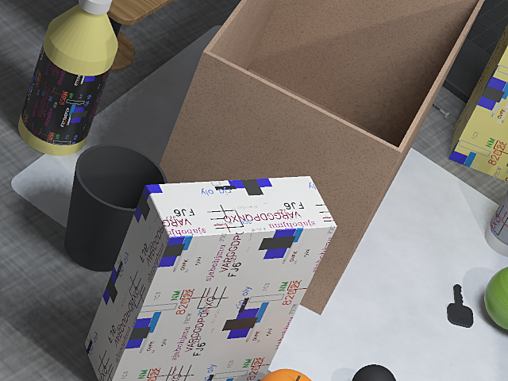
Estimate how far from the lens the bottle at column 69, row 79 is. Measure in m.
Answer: About 1.81 m from the camera.
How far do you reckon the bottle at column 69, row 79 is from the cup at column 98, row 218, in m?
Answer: Close to 0.16 m.
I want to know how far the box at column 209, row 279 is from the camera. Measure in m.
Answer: Maybe 1.60 m.
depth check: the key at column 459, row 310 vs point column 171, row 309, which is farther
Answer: The farther one is the key at column 459, row 310.
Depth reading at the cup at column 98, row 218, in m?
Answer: Somewhere near 1.73 m.
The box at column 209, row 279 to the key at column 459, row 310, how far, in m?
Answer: ~0.38 m
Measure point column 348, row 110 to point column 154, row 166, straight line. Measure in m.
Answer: Roughly 0.35 m in a straight line.
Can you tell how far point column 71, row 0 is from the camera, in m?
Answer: Roughly 2.07 m.
